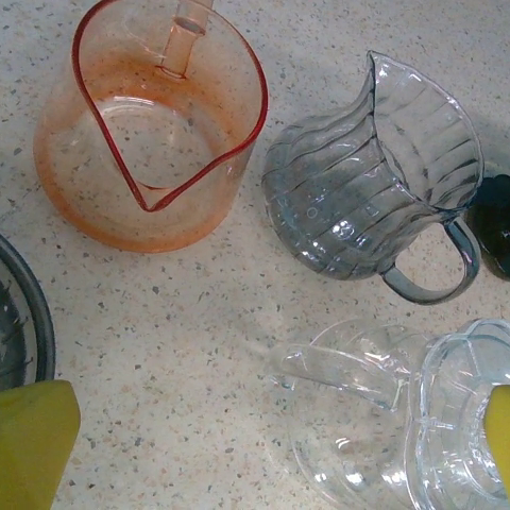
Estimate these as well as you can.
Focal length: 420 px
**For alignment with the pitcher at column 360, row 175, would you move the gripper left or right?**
right

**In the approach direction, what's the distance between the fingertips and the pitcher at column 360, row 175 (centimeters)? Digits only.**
12.6

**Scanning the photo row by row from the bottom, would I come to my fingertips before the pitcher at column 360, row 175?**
yes

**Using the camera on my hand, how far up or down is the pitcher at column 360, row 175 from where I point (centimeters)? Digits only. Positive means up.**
1.7

